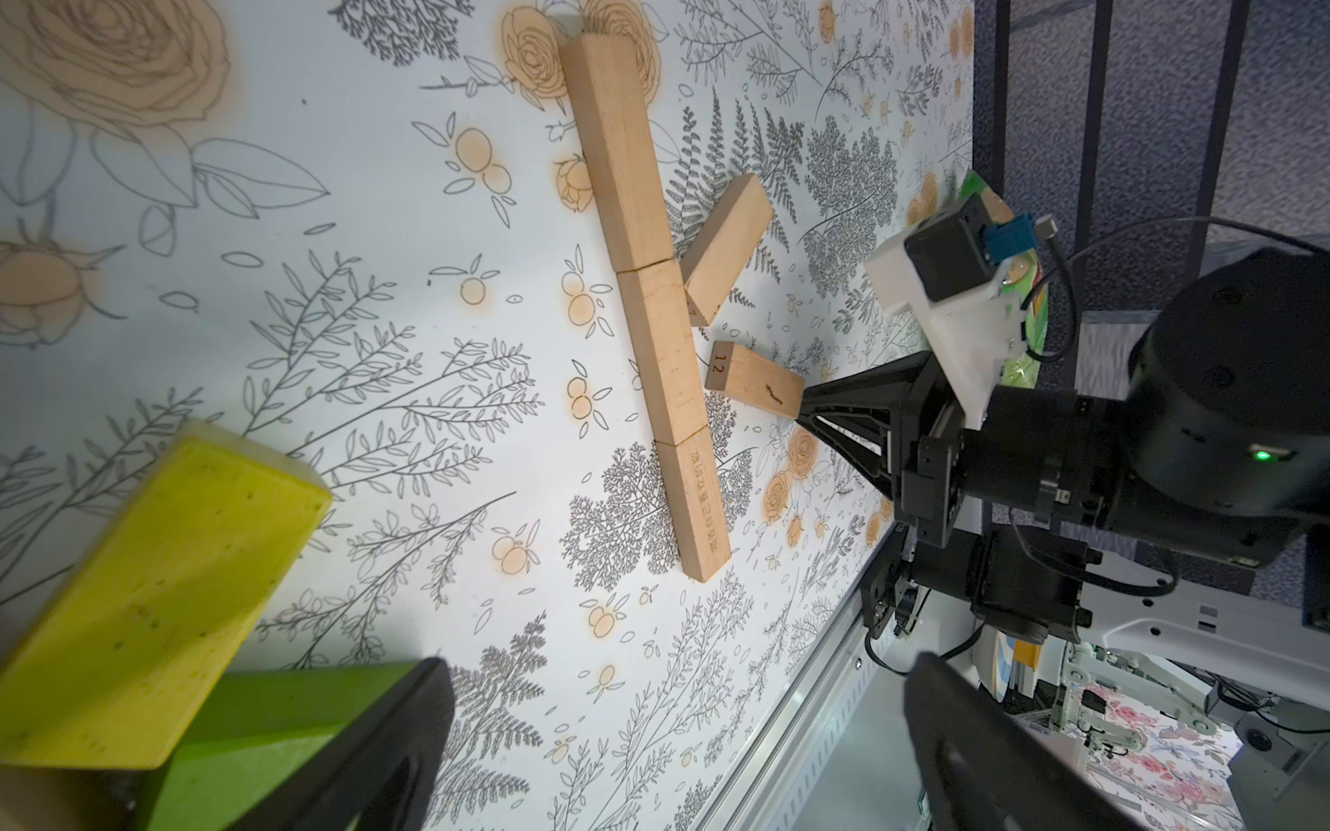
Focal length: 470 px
Find the depth of the plain tan rectangular wooden block at column 731, row 232. Roughly is fine. Don't use digits.
nine inches
How wide must the gripper open to fit around the plain tan rectangular wooden block at column 731, row 232? Roughly is fine. Don't use digits.
one inch
dist the yellow block at column 145, row 584 to the green block at column 270, row 717? Roughly is fine. Don't use digits.
two inches
depth of the green block at column 270, row 717
Roughly is fine. Don't use digits.
four inches
